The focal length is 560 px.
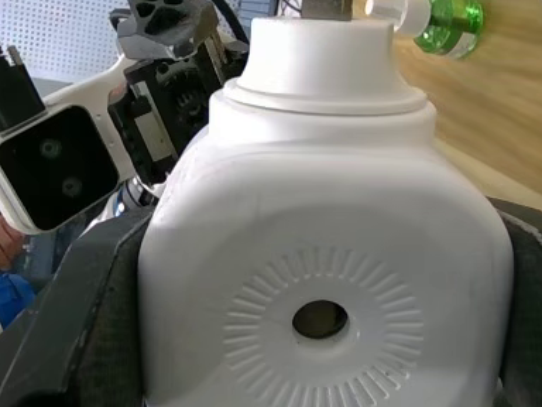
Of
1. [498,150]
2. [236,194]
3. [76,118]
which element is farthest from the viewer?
[498,150]

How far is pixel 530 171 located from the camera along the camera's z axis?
319mm

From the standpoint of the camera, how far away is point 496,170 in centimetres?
34.7

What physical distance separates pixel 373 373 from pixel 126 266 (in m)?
0.041

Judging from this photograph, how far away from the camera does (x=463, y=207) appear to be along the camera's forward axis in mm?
77

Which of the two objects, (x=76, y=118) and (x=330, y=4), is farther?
(x=76, y=118)

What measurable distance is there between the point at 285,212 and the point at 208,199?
0.035 ft

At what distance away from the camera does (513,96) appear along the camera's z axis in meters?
0.337

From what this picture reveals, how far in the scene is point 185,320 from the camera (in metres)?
0.082

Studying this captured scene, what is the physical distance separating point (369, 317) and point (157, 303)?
3.1 cm

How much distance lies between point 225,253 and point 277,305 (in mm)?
12

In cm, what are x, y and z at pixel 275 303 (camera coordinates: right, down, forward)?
(0.1, 1.4, 8.3)

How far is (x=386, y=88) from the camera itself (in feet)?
0.266

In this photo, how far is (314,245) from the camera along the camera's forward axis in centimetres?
7.8

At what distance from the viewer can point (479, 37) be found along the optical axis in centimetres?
37.1

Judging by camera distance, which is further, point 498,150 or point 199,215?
point 498,150

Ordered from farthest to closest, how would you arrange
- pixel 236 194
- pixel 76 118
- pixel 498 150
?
pixel 498 150 > pixel 76 118 > pixel 236 194

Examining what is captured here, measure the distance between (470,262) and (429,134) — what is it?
20 millimetres

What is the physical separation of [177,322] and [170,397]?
0.045ft

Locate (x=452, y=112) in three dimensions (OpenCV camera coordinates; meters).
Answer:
(0.129, -0.065, 0.393)

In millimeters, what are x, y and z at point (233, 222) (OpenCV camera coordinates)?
(-5, 3, 76)

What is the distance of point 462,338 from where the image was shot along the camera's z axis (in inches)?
3.31
